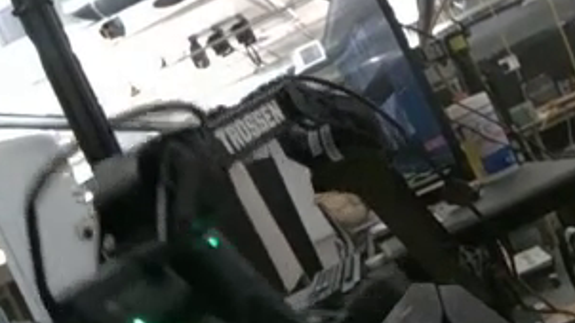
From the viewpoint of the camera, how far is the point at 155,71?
461.1 cm

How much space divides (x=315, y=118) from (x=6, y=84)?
156.63 inches

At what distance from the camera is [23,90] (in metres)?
4.174

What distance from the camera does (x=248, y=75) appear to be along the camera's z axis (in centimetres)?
460.7

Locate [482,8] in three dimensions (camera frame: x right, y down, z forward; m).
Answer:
(1.372, -1.074, 4.258)

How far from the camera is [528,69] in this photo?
4166 mm

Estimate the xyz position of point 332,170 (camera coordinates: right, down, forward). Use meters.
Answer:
(0.047, 0.009, 0.627)

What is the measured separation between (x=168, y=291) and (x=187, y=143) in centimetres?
10.4

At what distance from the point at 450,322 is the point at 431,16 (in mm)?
4457

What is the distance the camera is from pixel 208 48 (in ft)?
15.169

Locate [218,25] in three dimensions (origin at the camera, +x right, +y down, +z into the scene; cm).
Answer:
(-47.3, -96.8, 462.7)

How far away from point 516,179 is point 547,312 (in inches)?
21.96

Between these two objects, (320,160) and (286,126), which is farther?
(320,160)

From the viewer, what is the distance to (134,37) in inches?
181.18

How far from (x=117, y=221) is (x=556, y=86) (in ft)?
13.879

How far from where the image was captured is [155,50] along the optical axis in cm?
463.4

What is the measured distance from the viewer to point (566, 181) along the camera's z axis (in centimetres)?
112.8

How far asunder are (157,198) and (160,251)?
0.037 meters

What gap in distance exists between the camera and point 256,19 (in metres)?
4.600
